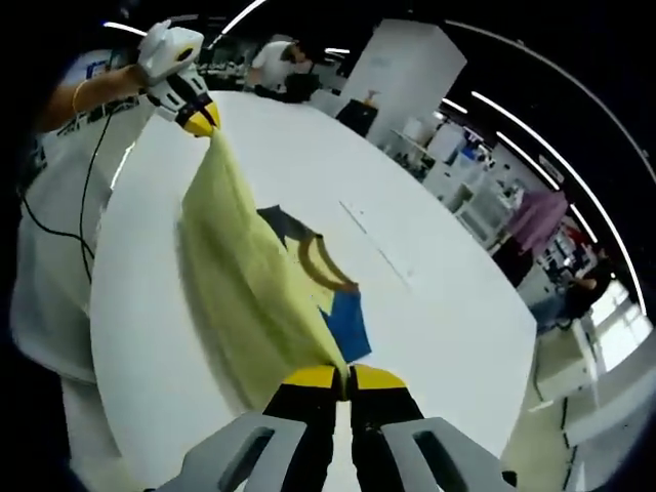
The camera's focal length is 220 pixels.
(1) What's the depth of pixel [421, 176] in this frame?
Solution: 2.265 m
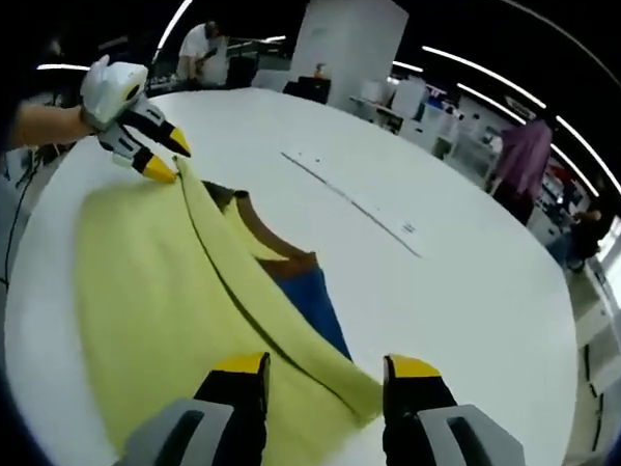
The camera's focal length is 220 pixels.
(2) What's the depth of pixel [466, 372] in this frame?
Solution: 0.130 m
